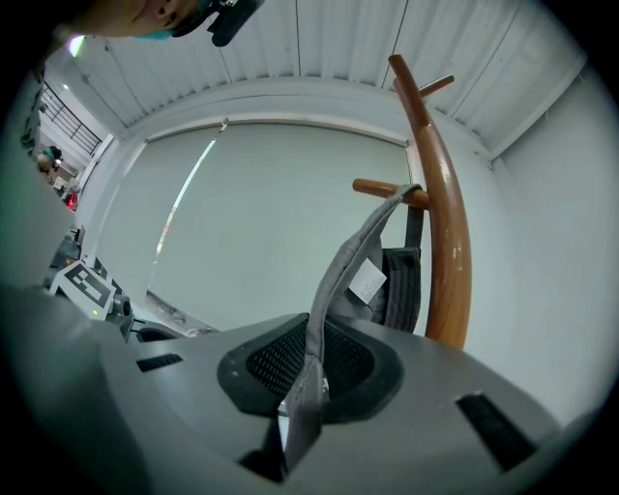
Estimate how far pixel (334, 160) lies from the peg at (383, 187) in the physical scene. Estimated: 989 millimetres.
What distance is the peg at (383, 187) from the camera at? It's roughly 144 millimetres from the lens.
Check whether the distance from the camera to pixel (275, 141) exceeds 2000 millimetres. no
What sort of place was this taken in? Indoors, in a white-walled room
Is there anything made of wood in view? Yes, there is.
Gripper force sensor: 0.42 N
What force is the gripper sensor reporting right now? The gripper force sensor reads 0.42 N.
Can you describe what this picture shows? A fisheye view past a grey gripper with a black mesh part shows a grey strap hanging from a wooden stand, in front of pale blinds and white walls.
